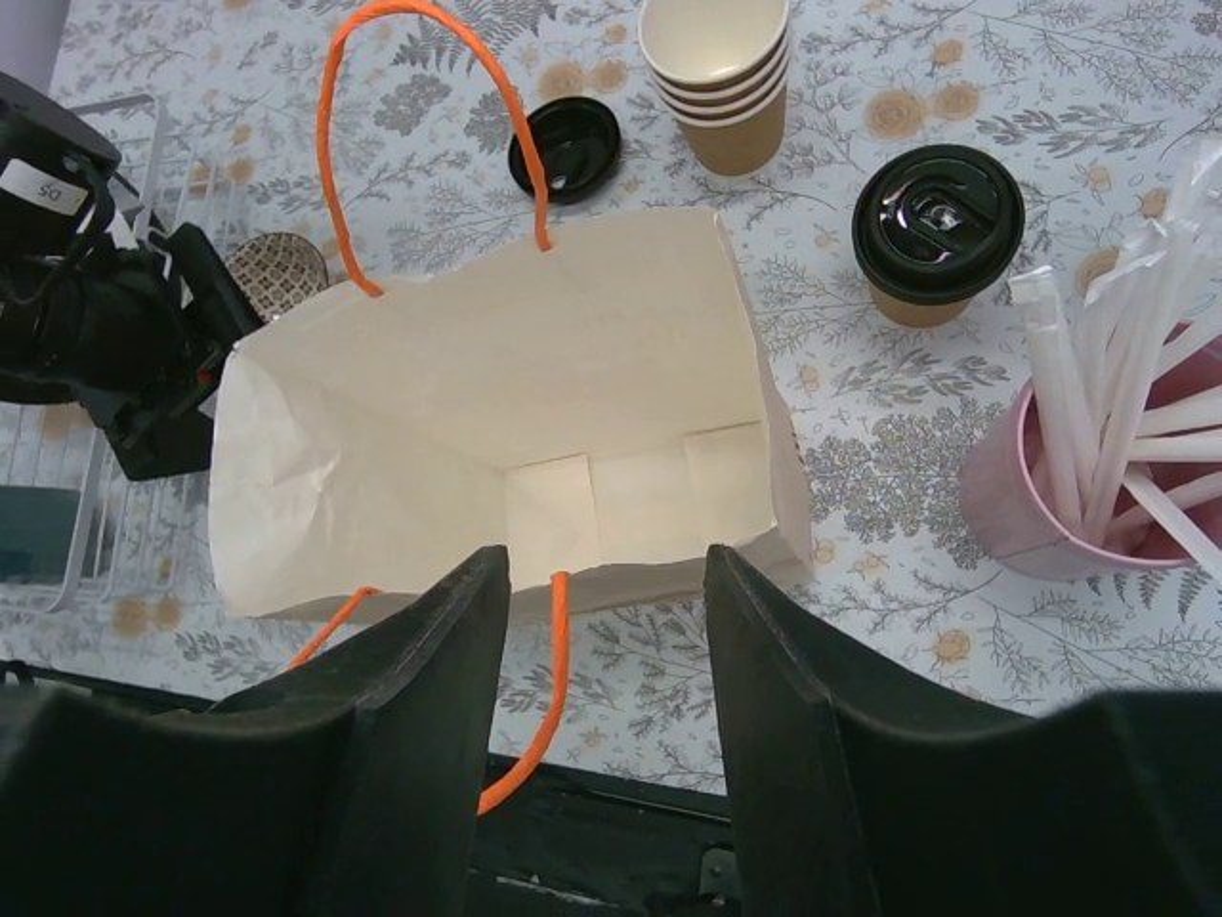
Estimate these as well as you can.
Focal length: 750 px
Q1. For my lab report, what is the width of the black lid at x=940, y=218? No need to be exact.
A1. It measures about 9 centimetres.

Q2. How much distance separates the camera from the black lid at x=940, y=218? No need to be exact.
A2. I'd estimate 40 centimetres.

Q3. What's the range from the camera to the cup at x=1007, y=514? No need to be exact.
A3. About 37 centimetres.

